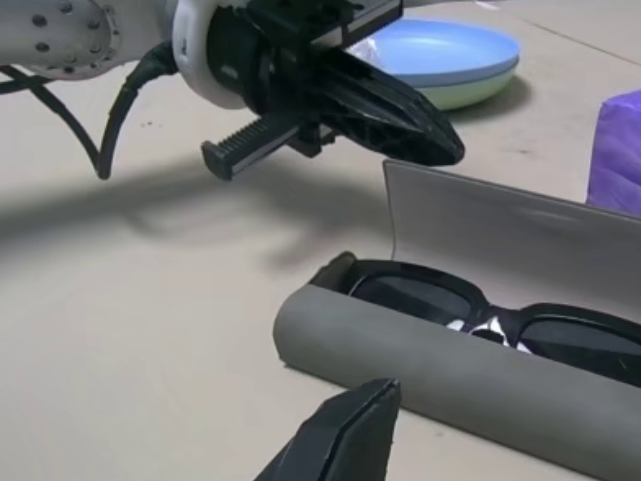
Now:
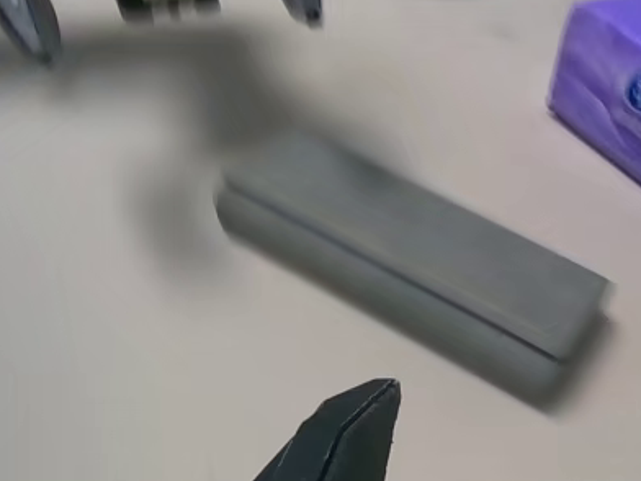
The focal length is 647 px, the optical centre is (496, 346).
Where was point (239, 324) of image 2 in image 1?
hidden
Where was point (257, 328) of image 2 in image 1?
hidden
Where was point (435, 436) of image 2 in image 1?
out of view
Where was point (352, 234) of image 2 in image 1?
[424, 336]
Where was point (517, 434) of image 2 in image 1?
out of view
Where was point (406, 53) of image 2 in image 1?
hidden
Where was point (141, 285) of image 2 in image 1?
[198, 421]
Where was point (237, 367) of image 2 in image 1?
out of view
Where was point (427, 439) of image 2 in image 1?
out of view
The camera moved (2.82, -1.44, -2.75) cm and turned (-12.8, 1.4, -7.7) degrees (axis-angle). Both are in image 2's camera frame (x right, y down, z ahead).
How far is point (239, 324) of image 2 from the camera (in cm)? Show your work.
Same point in image 1: hidden, so can't triangulate
Depth by eye ≈ 23.9 cm
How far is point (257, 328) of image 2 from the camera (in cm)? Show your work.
Same point in image 1: hidden, so can't triangulate
Depth by eye ≈ 24.0 cm
